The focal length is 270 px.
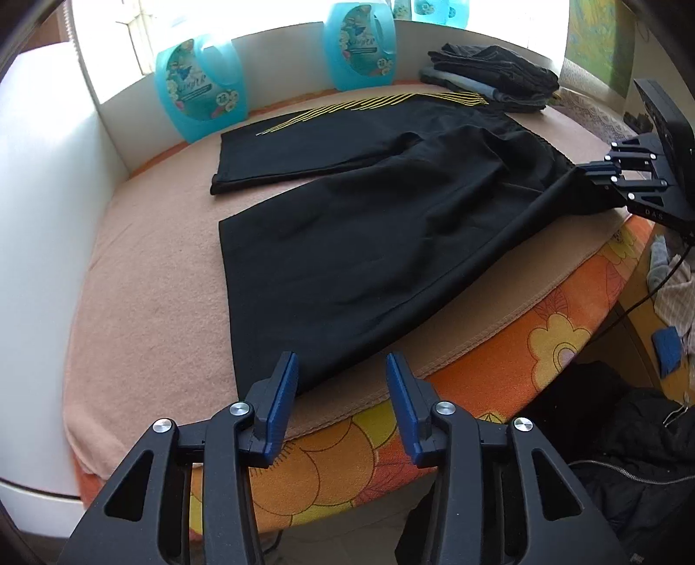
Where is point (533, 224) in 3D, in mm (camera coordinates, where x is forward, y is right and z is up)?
(164, 148, 50)

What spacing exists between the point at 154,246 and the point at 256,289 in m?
0.156

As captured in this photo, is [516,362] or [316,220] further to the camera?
[316,220]

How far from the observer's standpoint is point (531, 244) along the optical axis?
0.587 feet

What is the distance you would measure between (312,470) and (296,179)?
0.249 meters

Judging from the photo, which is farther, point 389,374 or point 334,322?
point 334,322

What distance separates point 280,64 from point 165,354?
1.892 ft

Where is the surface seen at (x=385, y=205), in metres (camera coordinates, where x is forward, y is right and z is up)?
(0.205, 0.035, 0.067)

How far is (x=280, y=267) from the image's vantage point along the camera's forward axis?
0.181 m

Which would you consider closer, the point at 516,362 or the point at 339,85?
the point at 516,362

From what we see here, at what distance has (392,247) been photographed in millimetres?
180

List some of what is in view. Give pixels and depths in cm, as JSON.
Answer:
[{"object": "peach blanket", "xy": [143, 278], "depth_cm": 20.4}]

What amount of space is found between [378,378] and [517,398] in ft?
0.277

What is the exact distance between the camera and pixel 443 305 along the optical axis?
5.92 inches

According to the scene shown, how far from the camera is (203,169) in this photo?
1.023ft

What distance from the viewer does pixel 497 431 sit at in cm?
6.8

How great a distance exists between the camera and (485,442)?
64mm

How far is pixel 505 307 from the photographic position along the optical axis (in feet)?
0.500
